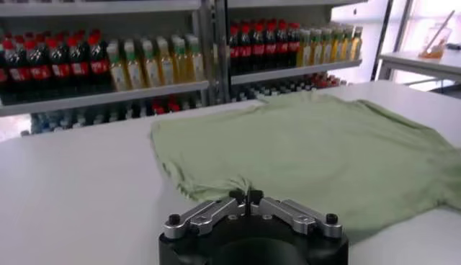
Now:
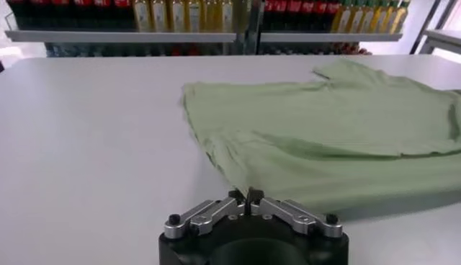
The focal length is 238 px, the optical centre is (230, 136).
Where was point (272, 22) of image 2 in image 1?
[240, 66]
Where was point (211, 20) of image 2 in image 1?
[184, 72]
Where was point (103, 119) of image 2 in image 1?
[75, 192]
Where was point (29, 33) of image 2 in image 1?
[15, 107]
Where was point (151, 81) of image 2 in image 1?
[123, 146]
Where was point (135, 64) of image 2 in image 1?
[108, 130]
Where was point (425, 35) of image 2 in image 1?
[380, 59]
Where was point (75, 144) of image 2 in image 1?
[47, 223]
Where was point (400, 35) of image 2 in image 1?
[360, 61]
